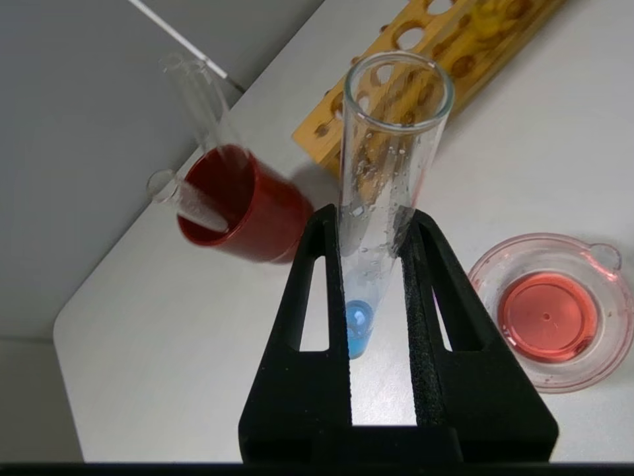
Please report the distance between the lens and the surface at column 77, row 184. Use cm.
The depth is 45.3 cm.

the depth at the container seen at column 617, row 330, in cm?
24.3 cm from the camera.

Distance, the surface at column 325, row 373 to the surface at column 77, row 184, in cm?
Roughly 45.9 cm.

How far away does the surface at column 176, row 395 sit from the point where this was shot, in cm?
Estimated at 41.1 cm.

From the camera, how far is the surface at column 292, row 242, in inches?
13.9 in.

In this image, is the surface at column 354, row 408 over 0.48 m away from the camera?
no

